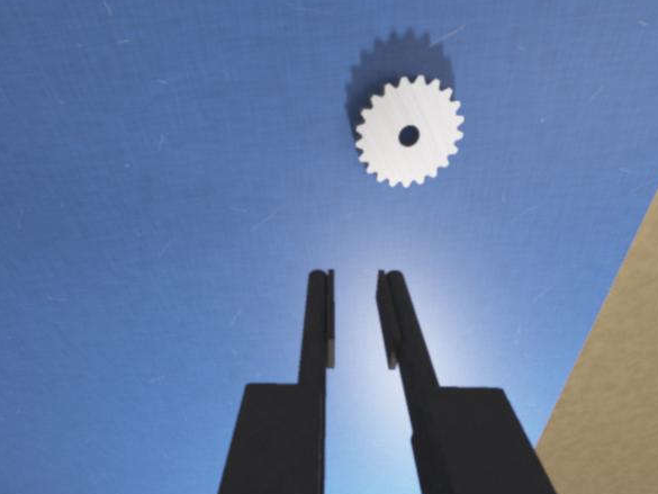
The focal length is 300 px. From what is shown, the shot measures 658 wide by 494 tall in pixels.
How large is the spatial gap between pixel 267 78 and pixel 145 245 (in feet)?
0.421

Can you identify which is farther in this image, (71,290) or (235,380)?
(235,380)

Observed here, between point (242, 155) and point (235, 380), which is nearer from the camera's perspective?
point (242, 155)

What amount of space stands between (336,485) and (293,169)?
0.388 metres

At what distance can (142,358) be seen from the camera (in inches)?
9.71

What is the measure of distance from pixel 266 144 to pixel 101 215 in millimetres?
111

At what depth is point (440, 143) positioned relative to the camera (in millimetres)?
153

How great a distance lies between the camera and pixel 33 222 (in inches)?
7.12

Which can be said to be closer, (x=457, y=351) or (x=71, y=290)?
(x=71, y=290)

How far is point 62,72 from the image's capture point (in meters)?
0.141

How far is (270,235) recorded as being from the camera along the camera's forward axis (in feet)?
0.625

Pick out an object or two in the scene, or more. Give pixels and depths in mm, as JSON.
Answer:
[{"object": "gear", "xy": [424, 140], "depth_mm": 152}]

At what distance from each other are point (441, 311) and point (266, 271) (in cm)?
13.1

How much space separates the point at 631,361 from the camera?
168.2 cm

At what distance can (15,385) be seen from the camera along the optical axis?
261mm

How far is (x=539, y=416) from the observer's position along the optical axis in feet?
0.994

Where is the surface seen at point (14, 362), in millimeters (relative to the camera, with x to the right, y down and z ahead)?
(-261, 96, 246)

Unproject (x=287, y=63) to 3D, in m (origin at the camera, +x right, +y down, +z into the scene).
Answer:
(-0.020, -0.087, 0.142)
